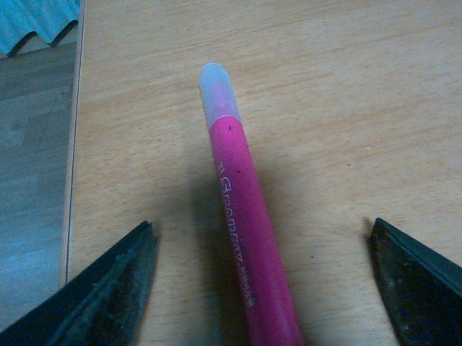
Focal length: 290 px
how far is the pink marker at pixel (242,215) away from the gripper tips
9 millimeters
